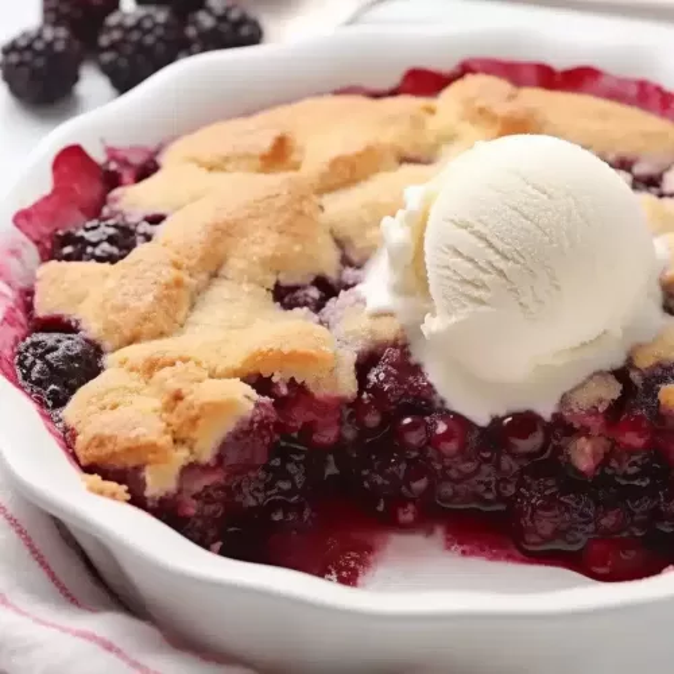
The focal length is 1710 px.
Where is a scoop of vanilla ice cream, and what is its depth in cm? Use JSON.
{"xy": [519, 274], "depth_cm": 38.1}
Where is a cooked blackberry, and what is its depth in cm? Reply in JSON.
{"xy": [101, 240], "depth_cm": 42.0}
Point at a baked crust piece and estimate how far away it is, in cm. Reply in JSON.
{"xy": [105, 488], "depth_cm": 36.4}
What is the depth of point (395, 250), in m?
0.391
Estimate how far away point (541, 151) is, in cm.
38.6
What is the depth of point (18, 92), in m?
0.543
